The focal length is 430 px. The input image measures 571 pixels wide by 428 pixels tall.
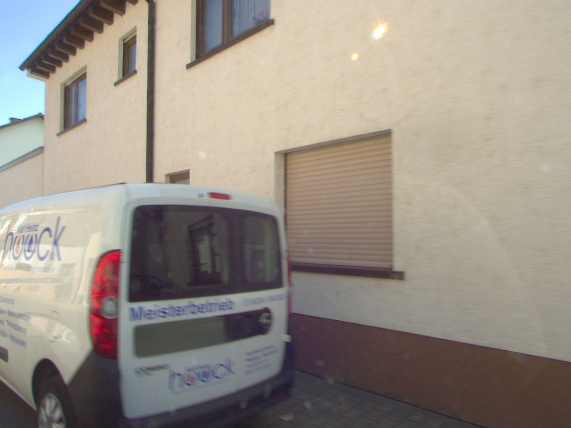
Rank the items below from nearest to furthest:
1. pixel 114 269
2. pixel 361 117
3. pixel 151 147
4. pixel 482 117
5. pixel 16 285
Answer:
pixel 114 269 < pixel 16 285 < pixel 482 117 < pixel 361 117 < pixel 151 147

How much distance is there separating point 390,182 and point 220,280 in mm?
2069

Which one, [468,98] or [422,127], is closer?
[468,98]

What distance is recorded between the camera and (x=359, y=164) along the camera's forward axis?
465 centimetres

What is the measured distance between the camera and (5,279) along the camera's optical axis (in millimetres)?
3198

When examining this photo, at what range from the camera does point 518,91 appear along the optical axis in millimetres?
3540

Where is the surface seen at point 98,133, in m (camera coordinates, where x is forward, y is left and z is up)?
(9.08, 4.11, 1.71)

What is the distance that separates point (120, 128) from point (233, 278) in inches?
252

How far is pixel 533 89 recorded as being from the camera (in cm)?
346

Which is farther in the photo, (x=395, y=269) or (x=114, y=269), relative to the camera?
(x=395, y=269)

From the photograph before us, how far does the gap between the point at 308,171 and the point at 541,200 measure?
7.96 feet

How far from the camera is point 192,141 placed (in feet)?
21.4

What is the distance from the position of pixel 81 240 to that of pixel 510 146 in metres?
3.23

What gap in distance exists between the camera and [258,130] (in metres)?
5.46

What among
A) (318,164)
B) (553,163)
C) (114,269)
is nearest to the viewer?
(114,269)

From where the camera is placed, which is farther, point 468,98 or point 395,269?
point 395,269

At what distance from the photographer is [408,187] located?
4101mm

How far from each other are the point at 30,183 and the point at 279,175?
10.5m

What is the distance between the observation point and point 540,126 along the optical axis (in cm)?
340

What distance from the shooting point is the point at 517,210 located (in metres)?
3.47

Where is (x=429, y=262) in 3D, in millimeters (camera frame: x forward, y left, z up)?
(3952, -1277, -421)

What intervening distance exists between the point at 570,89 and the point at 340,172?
2.14 meters

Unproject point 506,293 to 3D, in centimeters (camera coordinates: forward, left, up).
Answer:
(350, -172, -61)
